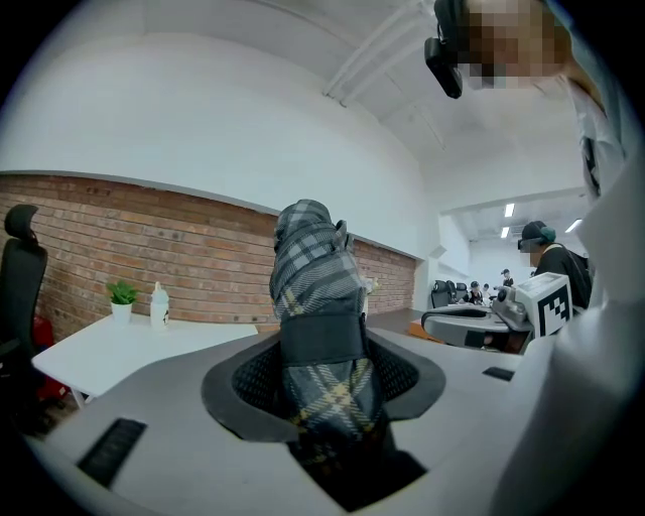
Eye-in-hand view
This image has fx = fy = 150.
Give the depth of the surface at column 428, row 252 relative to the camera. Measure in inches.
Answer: Around 77.2 in.
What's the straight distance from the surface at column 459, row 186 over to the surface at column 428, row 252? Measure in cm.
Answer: Estimated: 115.7 cm.
